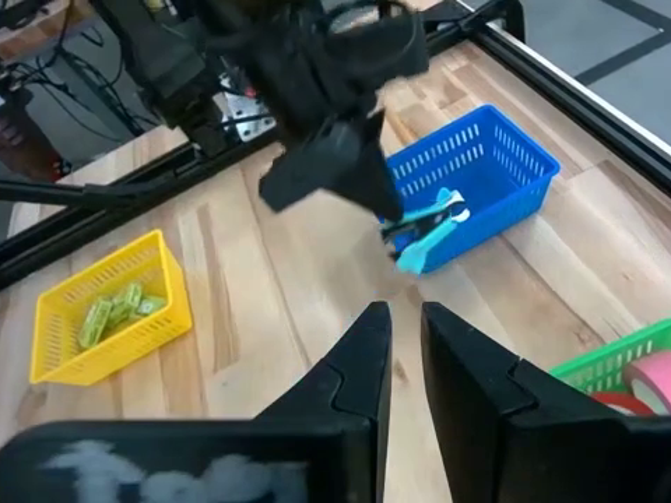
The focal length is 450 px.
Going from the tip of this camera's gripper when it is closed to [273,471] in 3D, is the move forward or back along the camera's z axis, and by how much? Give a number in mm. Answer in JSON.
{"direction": "back", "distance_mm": 73}

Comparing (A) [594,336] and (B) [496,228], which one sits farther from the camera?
(B) [496,228]

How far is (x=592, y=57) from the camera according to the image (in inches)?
68.36

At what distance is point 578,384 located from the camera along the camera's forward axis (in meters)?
0.286

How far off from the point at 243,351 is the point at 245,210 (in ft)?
0.612

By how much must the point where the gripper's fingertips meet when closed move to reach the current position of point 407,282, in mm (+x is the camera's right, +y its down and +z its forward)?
(49, 11, 314)

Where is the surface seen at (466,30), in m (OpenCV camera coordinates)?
(0.174, -0.293, 0.586)

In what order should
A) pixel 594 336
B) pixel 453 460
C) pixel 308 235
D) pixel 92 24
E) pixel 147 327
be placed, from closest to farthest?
pixel 453 460, pixel 594 336, pixel 147 327, pixel 308 235, pixel 92 24

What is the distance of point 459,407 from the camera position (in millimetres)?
78

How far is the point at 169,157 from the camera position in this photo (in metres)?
0.652

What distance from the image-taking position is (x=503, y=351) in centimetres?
7.8

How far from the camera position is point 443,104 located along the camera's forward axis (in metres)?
0.546

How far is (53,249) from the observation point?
24.77 inches

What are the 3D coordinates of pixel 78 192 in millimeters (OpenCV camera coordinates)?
(-314, -73, 585)

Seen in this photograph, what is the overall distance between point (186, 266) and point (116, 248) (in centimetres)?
12.8

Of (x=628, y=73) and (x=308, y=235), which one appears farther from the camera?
(x=628, y=73)

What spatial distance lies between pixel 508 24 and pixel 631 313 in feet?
1.381

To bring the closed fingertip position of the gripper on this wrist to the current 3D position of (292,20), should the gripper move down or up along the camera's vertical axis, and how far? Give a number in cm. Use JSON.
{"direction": "up", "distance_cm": 14.1}

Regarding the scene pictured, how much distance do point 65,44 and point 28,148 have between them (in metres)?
0.474

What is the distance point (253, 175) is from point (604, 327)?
43.3 centimetres

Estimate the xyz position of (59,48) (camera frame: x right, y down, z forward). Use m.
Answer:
(-0.839, -0.622, 1.447)

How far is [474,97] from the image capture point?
1.748ft

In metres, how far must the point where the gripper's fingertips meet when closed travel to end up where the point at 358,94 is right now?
0.191

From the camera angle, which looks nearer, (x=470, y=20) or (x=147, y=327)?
(x=147, y=327)

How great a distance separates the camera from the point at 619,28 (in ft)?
5.831

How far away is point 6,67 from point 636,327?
71.76 inches

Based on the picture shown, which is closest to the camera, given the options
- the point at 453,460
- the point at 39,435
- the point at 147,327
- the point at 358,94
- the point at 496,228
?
the point at 39,435
